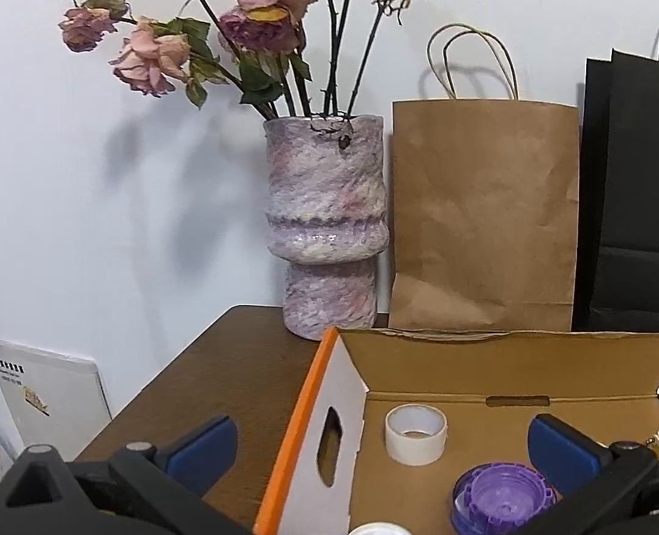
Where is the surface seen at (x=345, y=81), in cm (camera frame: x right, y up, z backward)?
(1.4, 22.0, -50.8)

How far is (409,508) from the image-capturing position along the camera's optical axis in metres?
0.26

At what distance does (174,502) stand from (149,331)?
0.69 metres

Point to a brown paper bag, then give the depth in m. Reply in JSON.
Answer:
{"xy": [484, 216], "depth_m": 0.449}

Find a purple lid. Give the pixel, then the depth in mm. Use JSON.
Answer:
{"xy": [500, 504], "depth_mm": 224}

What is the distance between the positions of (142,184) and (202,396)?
368 mm

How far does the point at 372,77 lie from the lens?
50.1 cm

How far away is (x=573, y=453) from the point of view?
0.10 m

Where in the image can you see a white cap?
(380, 534)

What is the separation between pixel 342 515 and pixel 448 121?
15.10 inches

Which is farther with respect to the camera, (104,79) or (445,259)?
(104,79)

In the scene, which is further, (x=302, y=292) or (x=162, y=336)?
(x=162, y=336)

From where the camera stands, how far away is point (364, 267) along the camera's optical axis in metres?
0.49

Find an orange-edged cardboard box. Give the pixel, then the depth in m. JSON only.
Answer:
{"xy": [347, 387], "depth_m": 0.334}

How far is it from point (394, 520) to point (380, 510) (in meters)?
0.01

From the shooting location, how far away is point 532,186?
42.7 centimetres

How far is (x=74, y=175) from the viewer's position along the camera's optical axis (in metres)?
0.66

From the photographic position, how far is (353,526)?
9.59 inches

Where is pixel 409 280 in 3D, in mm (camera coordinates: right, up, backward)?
(89, -15, -506)

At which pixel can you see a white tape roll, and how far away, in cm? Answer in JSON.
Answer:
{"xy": [415, 441], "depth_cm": 28.8}

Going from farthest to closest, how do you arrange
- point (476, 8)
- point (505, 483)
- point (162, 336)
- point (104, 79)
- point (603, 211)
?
point (162, 336), point (104, 79), point (476, 8), point (603, 211), point (505, 483)

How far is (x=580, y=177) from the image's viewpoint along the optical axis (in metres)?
0.44
